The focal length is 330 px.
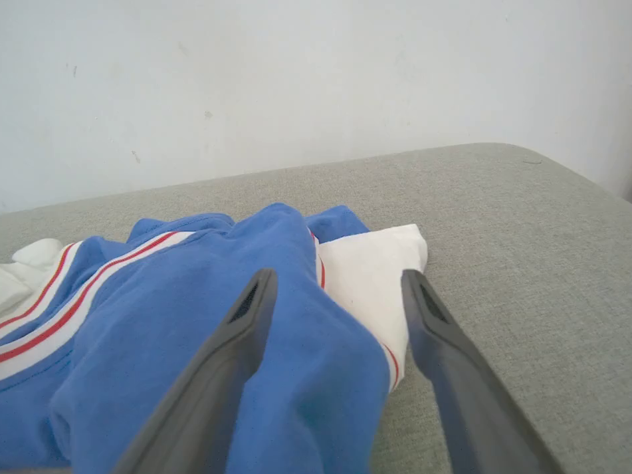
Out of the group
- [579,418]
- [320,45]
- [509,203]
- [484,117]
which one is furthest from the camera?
[484,117]

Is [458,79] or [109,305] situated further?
[458,79]

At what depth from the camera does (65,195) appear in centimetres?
55.6

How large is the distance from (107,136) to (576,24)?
73.5 cm

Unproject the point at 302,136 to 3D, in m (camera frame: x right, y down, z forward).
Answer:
(-0.021, -0.161, 0.543)

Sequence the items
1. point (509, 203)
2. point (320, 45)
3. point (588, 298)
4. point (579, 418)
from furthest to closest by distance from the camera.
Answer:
point (320, 45) > point (509, 203) > point (588, 298) > point (579, 418)

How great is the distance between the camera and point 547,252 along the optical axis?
0.764 feet

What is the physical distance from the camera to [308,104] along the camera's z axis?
0.518 metres

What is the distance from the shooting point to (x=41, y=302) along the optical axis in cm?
21.1

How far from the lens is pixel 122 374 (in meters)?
0.136

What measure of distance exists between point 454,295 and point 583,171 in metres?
0.653

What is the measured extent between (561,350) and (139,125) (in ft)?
1.873

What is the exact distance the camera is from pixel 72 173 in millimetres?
538

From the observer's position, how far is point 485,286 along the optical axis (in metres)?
0.210

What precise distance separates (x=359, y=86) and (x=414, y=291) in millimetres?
482

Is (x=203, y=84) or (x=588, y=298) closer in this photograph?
(x=588, y=298)

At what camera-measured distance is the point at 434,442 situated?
139mm

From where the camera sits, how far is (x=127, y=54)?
461 mm

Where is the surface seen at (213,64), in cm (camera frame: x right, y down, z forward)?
(-13.9, -23.6, 47.7)

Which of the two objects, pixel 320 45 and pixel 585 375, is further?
pixel 320 45

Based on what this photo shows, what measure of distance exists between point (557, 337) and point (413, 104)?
0.451m

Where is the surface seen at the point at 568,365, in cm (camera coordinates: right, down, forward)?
(13.5, 6.8, 15.7)

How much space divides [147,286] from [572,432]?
0.213 m
